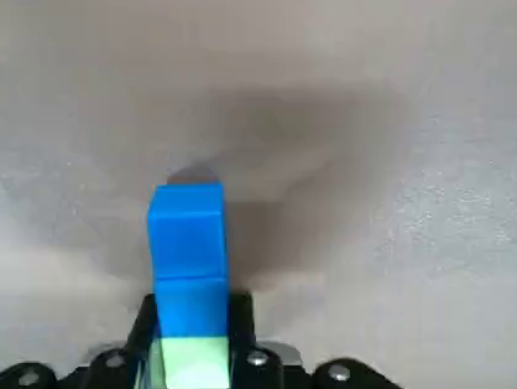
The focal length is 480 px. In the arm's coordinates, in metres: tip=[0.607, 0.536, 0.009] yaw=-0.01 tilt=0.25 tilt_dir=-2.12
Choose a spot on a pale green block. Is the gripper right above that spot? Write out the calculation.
Pale green block: pixel (197, 362)
Spot straight below the gripper: (201, 315)
Offset right in the image ≈ 0.003 m
Offset up in the image ≈ 0.003 m
Image right, in the arm's axes = (cos(yaw), sin(yaw)) = (cos(-0.01), sin(-0.01)) = (1.000, -0.010)
Image up, in the arm's axes = (-sin(yaw), cos(yaw)) = (0.010, 1.000)
Move = offset right × image right + offset up × image up = 0.003 × (1.000, -0.010) + 0.003 × (0.010, 1.000) = (0.003, 0.003) m
Goal = tip + move = (0.607, 0.536) + (0.003, 0.003) = (0.610, 0.539) m
Distance to move = √(0.003² + 0.003²) = 0.004 m
Lined up (within 0.02 m)? 0.004 < 0.02, so yes
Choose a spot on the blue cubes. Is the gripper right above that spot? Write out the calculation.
Blue cubes: pixel (189, 245)
Spot straight below the gripper: (201, 315)
Offset right in the image ≈ 0.002 m
Offset up in the image ≈ 0.038 m
Image right, in the arm's axes = (cos(yaw), sin(yaw)) = (cos(-0.01), sin(-0.01)) = (1.000, -0.010)
Image up, in the arm's axes = (-sin(yaw), cos(yaw)) = (0.010, 1.000)
Move = offset right × image right + offset up × image up = 0.002 × (1.000, -0.010) + 0.038 × (0.010, 1.000) = (0.002, 0.038) m
Goal = tip + move = (0.607, 0.536) + (0.002, 0.038) = (0.609, 0.574) m
Distance to move = √(0.002² + 0.038²) = 0.038 m
Lined up (within 0.02 m)? 0.038 ≥ 0.02, so no
